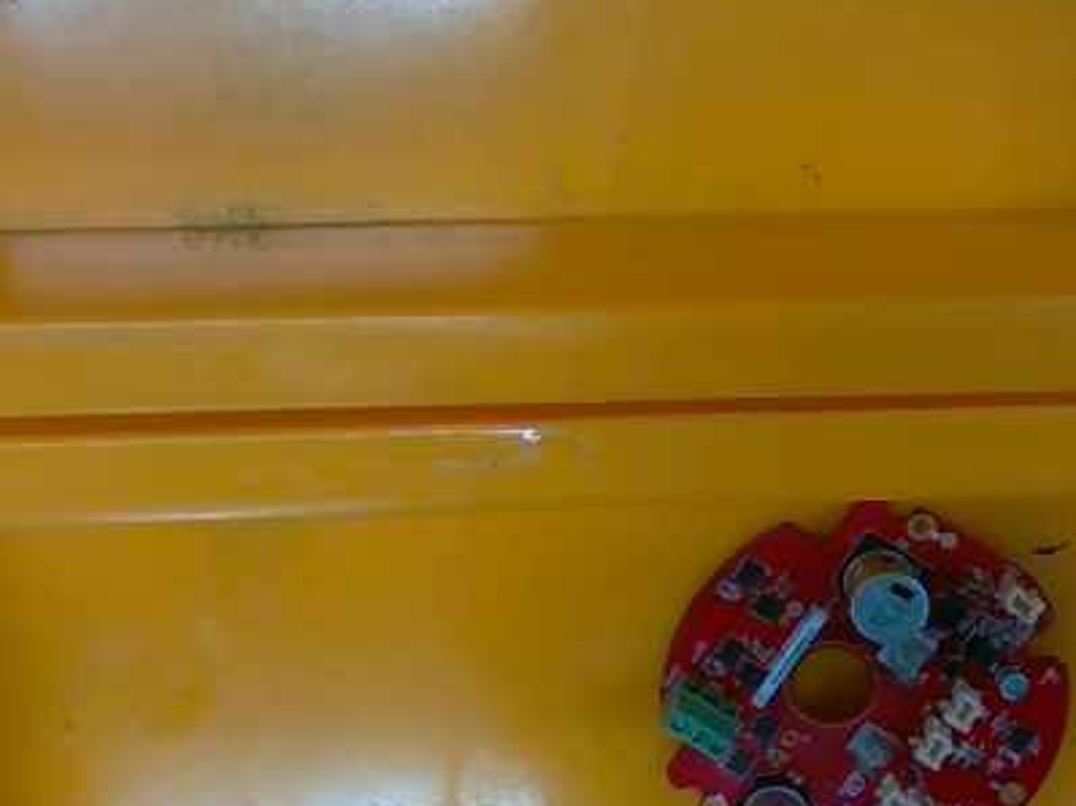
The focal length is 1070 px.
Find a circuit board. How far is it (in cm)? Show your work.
Location: (947, 726)
Edge pixels: (698, 598), (1038, 787)
Size in the image = √((1038 - 698)² + (787 - 598)²) = 389 px
Real size ≈ 9.2 cm
Depth = focal length × real size / size in the image = 1070 × 9.2 / 389 = 25.3 cm
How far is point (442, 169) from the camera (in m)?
0.21
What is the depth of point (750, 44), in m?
0.21
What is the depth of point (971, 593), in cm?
23.5
